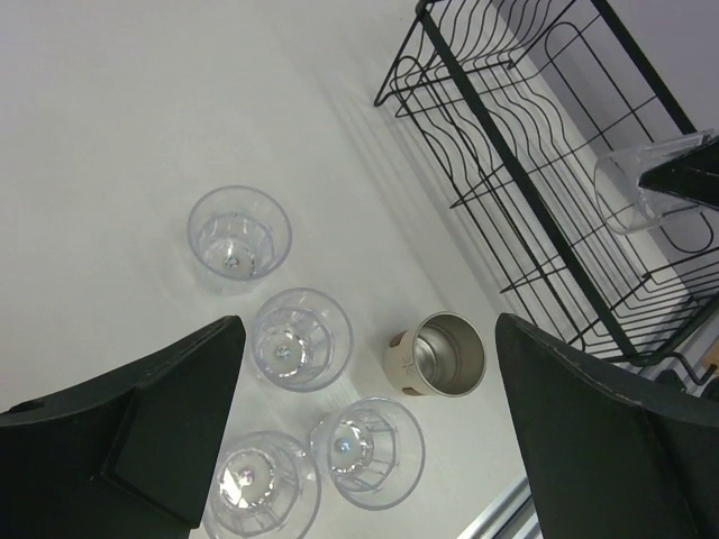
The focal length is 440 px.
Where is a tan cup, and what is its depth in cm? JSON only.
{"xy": [435, 358], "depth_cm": 46.0}
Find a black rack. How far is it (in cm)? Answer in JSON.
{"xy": [518, 90], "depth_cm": 67.6}
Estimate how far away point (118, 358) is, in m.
0.374
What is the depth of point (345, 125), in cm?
53.6
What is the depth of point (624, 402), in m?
0.074
